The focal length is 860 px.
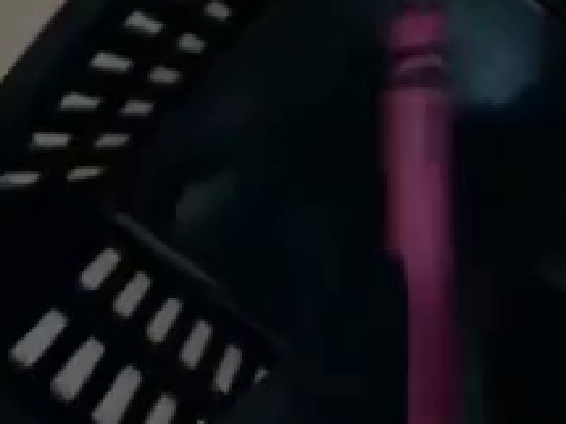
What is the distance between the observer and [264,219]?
0.519 feet

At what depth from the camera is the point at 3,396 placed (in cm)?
11.6

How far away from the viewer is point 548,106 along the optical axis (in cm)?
15.2

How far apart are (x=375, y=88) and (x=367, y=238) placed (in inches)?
1.10

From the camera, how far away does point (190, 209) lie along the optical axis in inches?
6.21

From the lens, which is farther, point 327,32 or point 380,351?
point 327,32

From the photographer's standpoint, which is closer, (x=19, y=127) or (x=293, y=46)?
(x=19, y=127)

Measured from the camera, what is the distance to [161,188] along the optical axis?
0.16 metres

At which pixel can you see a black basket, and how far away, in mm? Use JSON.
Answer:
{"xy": [51, 227], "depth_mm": 140}

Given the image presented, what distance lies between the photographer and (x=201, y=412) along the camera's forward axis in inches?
5.57

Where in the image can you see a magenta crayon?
[419, 209]

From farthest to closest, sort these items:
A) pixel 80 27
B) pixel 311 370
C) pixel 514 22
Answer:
pixel 514 22 → pixel 80 27 → pixel 311 370

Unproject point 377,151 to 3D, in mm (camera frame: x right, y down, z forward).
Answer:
(18, -11, 156)

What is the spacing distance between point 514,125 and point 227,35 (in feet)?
0.18

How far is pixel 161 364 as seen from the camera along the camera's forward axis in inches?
5.60

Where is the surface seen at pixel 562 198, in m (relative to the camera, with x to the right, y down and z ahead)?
(0.052, -0.002, 0.155)

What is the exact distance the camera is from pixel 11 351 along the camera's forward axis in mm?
122

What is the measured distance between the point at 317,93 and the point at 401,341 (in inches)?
3.22

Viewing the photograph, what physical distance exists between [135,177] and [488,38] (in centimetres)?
6.8
